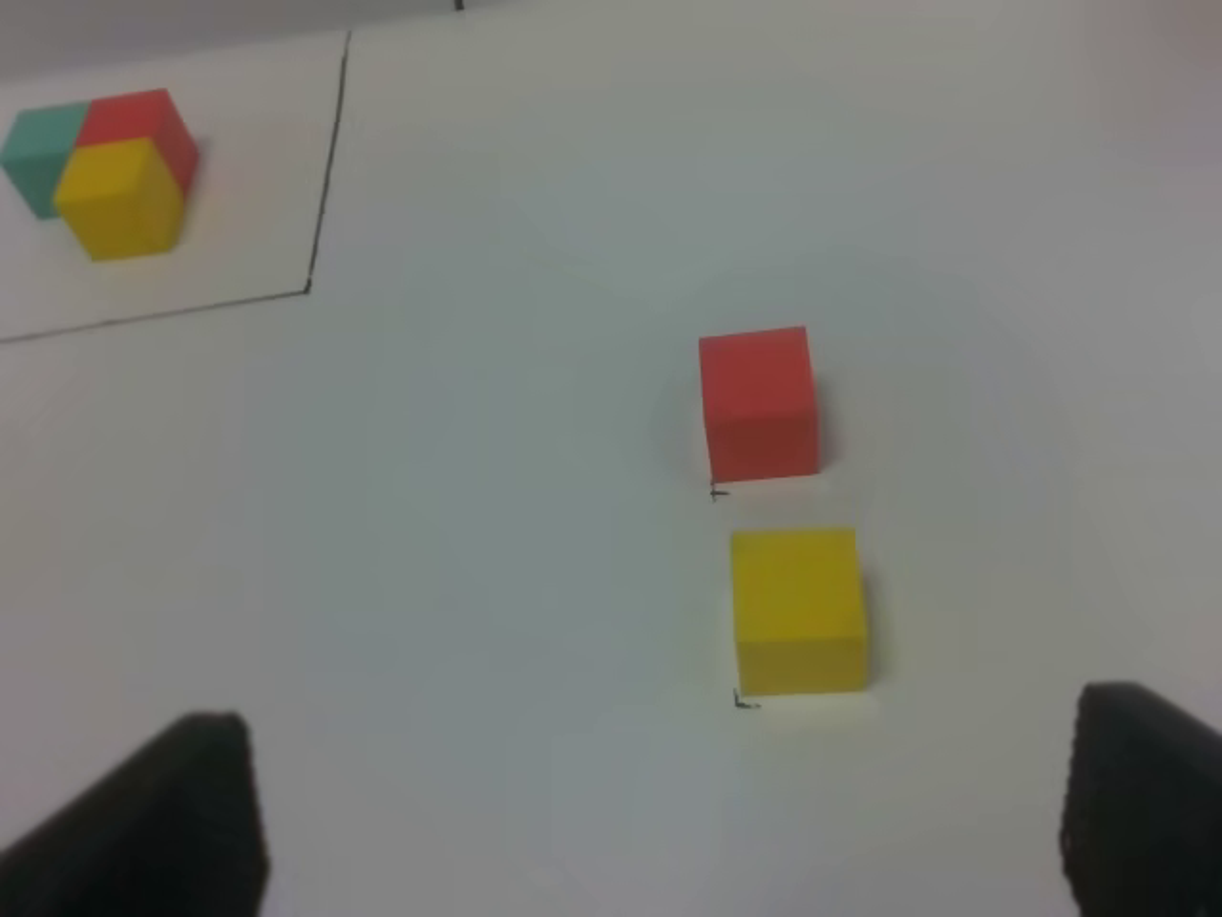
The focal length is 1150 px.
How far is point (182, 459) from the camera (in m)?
0.49
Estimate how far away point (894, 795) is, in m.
0.35
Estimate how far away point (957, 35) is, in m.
0.58
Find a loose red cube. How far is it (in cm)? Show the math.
Location: (762, 402)
Edges: (751, 333), (767, 478)
Span in pixels = √((767 - 751)² + (478 - 333)²) = 146 px
Actual span ≈ 5.4 cm
Distance = focal length × actual span / span in pixels = 1150 × 5.4 / 146 = 42.5 cm
